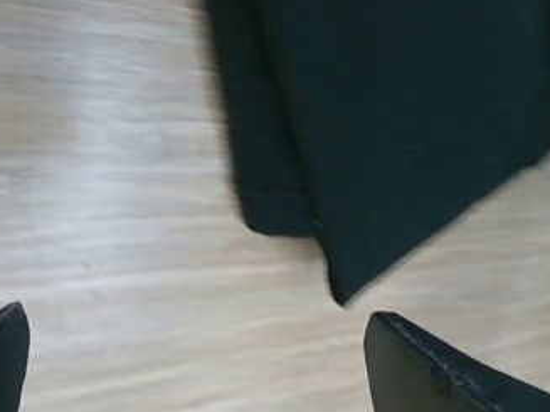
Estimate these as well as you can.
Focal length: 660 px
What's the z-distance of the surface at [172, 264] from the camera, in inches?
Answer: Roughly 9.0 in.
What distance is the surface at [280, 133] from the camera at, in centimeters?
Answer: The camera is 22.7 cm from the surface at [280, 133].
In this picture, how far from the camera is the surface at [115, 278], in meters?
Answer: I'd say 0.217 m.
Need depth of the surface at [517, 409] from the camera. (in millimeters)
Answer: Estimated at 90 mm.
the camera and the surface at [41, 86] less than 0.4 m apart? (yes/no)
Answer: Yes.
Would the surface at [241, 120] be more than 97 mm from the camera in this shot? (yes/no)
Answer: Yes.
